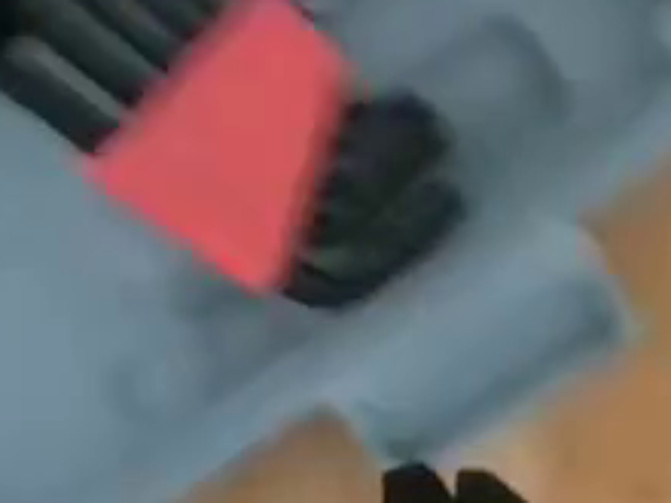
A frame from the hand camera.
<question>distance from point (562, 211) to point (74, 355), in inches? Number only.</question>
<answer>3.2</answer>
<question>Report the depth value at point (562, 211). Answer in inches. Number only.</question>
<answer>5.4</answer>
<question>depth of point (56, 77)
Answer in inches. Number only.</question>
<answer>5.2</answer>
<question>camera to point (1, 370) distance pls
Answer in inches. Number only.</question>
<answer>6.4</answer>
